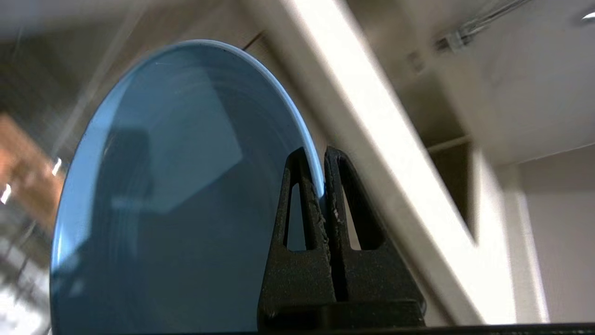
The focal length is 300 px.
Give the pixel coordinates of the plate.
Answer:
(176, 195)

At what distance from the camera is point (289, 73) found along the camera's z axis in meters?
0.33

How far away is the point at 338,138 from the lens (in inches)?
14.11

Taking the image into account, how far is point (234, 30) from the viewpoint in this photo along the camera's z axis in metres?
0.33
